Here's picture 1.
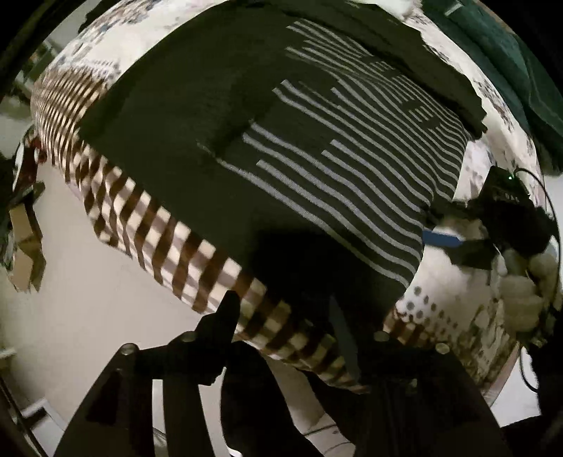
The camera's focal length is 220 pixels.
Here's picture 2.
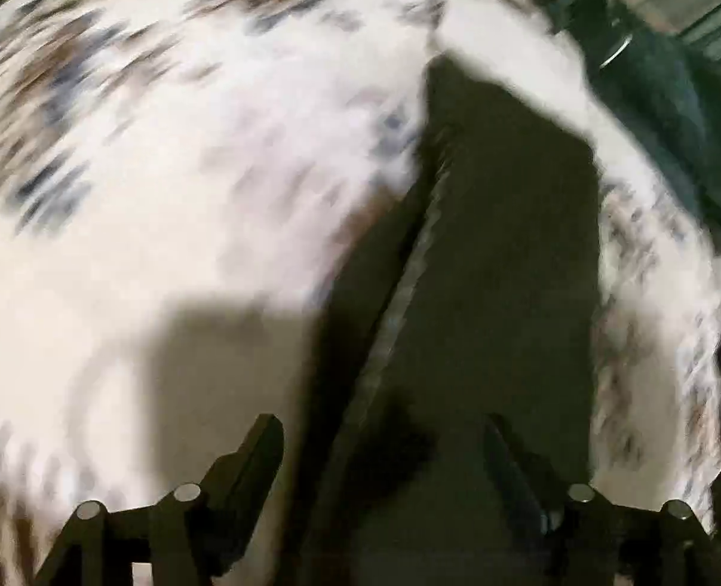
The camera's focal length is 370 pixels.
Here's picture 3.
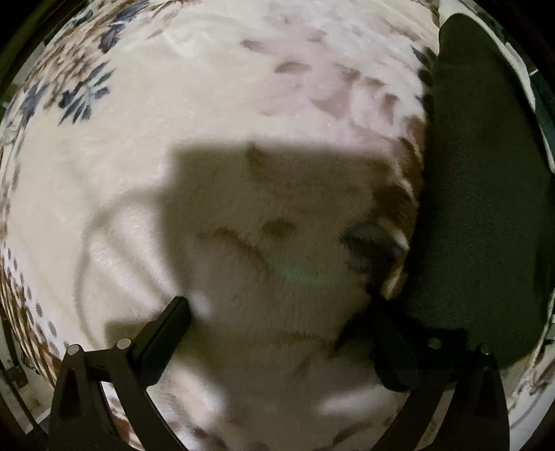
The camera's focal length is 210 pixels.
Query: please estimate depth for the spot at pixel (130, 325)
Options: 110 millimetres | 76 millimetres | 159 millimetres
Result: 76 millimetres
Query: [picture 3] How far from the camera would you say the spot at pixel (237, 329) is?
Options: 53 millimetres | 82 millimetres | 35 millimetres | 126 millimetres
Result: 82 millimetres
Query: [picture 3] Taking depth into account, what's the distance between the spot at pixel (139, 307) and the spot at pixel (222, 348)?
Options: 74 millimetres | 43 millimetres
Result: 43 millimetres
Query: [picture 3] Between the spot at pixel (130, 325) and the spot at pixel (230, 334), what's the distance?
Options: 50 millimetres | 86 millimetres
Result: 50 millimetres
